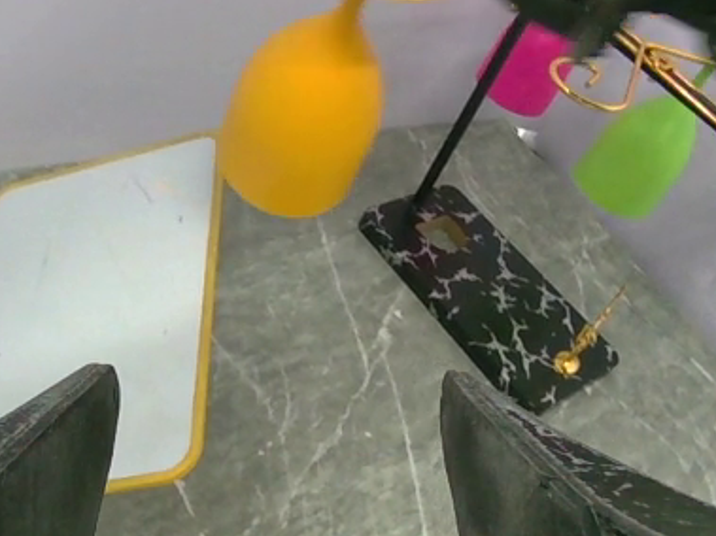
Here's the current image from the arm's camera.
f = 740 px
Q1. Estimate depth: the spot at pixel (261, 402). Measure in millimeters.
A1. Around 585 millimeters.

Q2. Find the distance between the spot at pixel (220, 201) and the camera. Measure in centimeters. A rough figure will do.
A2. Depth: 52 centimeters.

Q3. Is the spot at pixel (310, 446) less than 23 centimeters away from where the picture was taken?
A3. no

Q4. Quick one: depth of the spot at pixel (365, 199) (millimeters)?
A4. Maybe 803 millimeters.

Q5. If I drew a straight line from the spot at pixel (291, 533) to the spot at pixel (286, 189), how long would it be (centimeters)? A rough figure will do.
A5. My estimate is 26 centimeters.

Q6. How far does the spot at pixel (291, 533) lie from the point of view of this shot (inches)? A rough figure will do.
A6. The depth is 20 inches.

